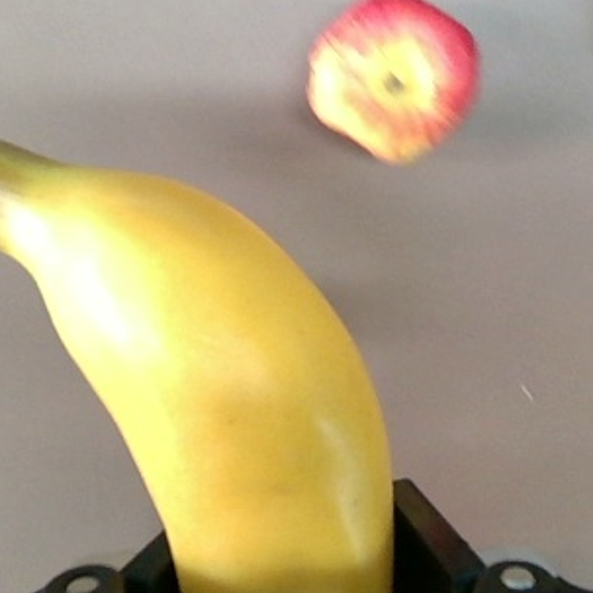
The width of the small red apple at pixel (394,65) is 6.4 cm.
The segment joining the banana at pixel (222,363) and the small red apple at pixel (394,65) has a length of 20.7 cm.
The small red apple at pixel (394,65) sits 29.5 cm from the camera.
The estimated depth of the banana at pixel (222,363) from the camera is 10.8 cm.
